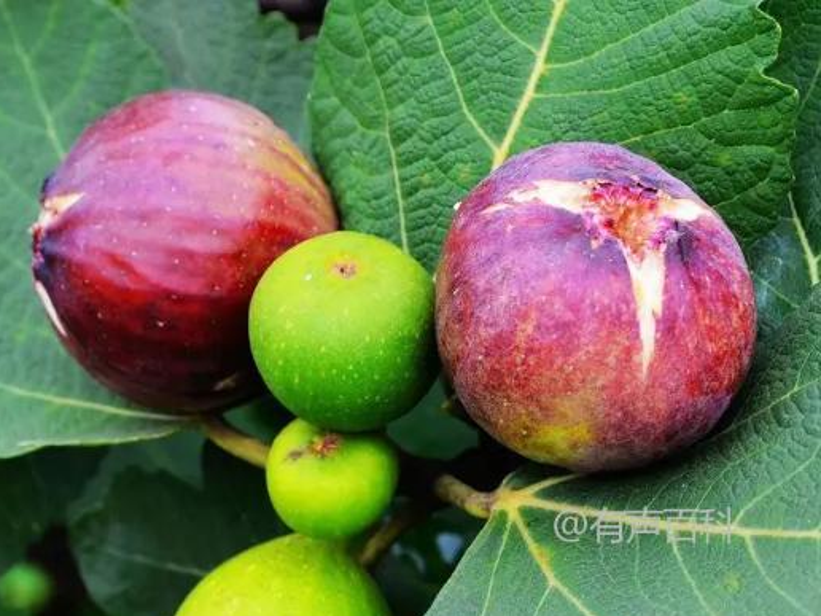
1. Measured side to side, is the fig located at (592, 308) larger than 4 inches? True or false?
false
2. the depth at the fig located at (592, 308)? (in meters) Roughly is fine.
About 0.29 meters from the camera.
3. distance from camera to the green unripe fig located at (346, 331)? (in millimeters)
The depth is 307 millimeters.
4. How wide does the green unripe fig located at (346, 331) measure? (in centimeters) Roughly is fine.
3 centimeters, roughly.
